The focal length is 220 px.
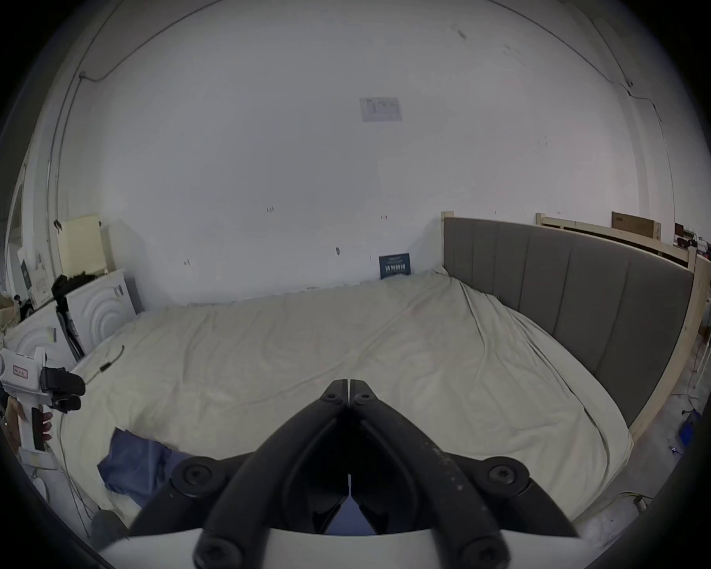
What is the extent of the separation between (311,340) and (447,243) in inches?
32.82

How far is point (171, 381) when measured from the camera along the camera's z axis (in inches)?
17.94

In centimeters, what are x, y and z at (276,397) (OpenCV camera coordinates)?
(-17.8, 25.4, 43.7)

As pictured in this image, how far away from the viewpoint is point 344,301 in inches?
36.69

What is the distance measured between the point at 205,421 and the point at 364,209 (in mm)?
1126

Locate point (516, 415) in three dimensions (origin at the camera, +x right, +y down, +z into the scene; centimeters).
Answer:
(30.7, 24.8, 29.6)

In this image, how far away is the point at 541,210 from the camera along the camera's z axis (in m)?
1.184

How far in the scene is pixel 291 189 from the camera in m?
1.082

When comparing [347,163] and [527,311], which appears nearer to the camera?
[527,311]

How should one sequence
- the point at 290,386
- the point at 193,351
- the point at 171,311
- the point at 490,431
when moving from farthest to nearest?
the point at 171,311 → the point at 193,351 → the point at 290,386 → the point at 490,431

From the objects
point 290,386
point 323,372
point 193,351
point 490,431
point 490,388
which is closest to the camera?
point 490,431

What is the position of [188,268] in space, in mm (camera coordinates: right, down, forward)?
(-1075, -106, 1154)

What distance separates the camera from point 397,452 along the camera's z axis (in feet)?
0.176

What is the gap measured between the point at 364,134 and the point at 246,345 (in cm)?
114.7

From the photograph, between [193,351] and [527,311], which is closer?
[527,311]

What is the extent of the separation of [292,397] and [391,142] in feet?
4.052

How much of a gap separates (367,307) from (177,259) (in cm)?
126.8

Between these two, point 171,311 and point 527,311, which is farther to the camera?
point 171,311

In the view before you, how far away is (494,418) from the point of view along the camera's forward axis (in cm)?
31.0

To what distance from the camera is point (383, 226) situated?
46.35 inches

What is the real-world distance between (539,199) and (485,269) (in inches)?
43.25

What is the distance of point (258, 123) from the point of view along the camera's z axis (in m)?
0.943

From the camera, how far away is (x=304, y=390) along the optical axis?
455 mm
